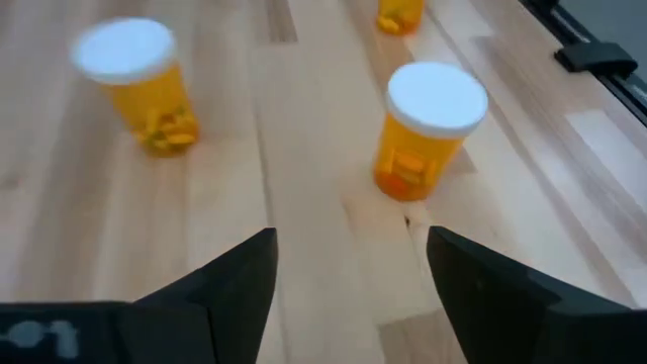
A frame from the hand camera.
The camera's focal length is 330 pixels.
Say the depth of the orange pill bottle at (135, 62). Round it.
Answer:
0.15 m
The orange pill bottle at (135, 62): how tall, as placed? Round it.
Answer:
0.07 m
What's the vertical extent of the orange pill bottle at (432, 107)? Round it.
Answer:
0.07 m
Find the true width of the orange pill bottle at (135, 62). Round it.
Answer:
0.04 m
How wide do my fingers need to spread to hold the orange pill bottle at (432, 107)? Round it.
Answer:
0.04 m
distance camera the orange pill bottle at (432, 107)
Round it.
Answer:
0.15 m
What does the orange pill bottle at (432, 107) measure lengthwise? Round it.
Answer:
0.08 m
